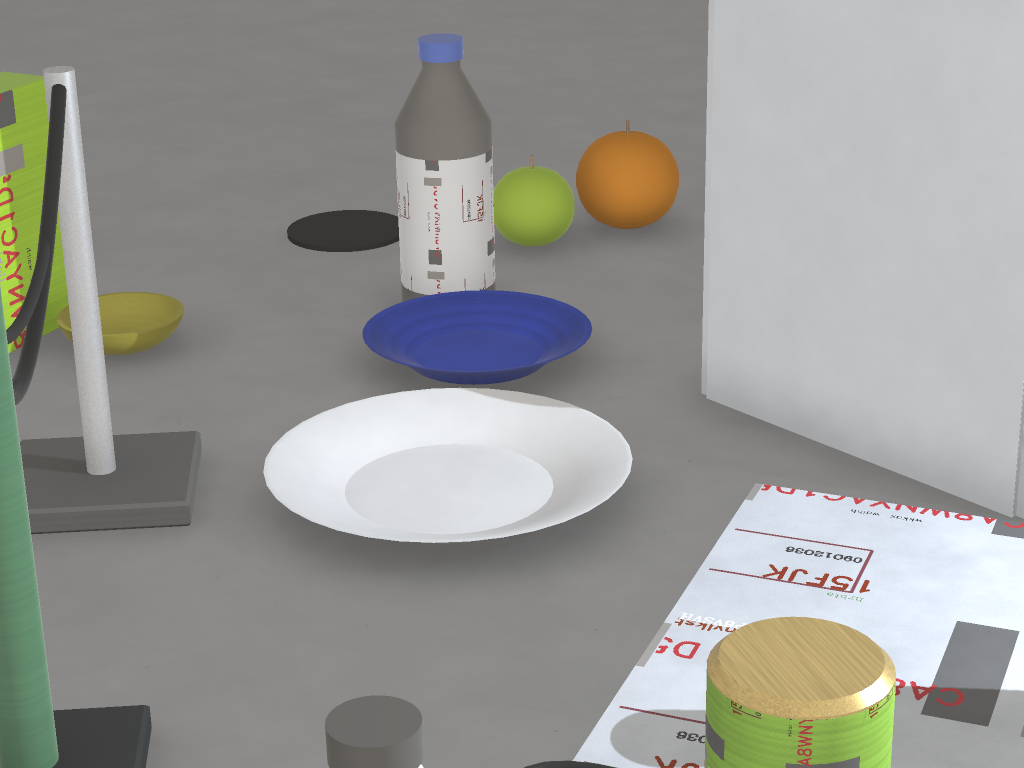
Which is closest to the camera between pixel <761, 398> and the coaster at pixel <345, 231>?

Pixel <761, 398>

Which one is more distant from the lens: pixel <197, 493> or the bottle at pixel <444, 177>?

The bottle at pixel <444, 177>

The coaster at pixel <345, 231> to the bottle at pixel <444, 177>, how far (m)?

0.22 m

